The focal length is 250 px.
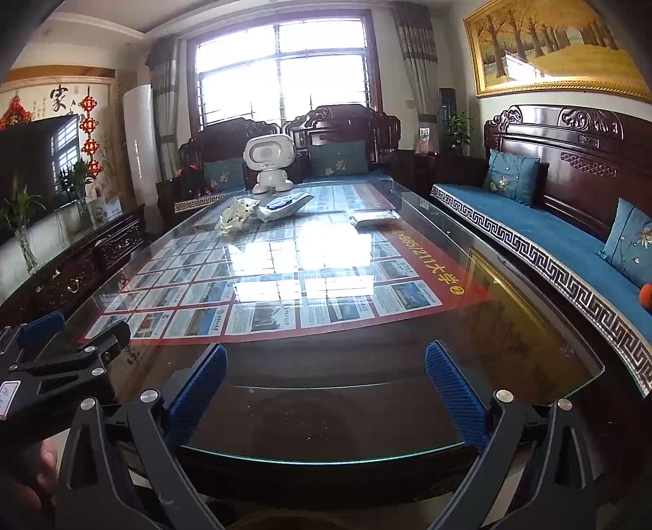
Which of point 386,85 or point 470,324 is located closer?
point 470,324

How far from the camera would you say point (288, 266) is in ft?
1.532

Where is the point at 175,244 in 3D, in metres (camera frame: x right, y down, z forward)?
(-0.451, -0.091, 0.660)

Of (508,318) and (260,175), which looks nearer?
(508,318)

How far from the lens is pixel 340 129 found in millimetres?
2005

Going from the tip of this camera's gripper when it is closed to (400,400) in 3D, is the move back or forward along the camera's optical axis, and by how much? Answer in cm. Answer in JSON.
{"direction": "forward", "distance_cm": 7.6}

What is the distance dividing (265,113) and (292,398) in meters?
2.613

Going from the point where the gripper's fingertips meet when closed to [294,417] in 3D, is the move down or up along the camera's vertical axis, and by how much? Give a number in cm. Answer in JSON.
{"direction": "down", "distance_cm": 9.4}

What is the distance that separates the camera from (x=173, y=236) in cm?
73.0

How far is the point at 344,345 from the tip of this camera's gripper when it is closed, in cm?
15.9

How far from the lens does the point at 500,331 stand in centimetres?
25.8

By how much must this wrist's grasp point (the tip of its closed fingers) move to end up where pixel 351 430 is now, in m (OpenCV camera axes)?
(0.022, 0.098, 0.055)

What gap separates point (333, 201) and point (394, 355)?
74.0 cm

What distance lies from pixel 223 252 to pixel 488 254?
0.591m

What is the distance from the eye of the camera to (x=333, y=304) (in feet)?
1.155

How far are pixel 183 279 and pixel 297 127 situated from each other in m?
2.102

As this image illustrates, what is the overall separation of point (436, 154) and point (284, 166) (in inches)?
42.07

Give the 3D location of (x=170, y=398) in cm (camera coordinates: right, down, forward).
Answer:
(-5.3, 4.3, 6.7)

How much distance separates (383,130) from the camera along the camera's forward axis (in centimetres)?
197.8

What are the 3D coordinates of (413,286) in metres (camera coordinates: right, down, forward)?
(0.138, 0.019, 0.372)

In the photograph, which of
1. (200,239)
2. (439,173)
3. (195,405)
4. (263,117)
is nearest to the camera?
(195,405)

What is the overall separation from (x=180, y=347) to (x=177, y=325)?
0.170 ft

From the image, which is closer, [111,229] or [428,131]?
[111,229]

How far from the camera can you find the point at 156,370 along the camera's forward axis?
0.810 feet

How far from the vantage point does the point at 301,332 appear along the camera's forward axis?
0.306 metres

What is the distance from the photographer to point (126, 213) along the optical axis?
144.7cm

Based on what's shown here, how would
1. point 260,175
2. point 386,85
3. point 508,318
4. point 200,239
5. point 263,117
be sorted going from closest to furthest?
point 508,318 → point 200,239 → point 260,175 → point 386,85 → point 263,117
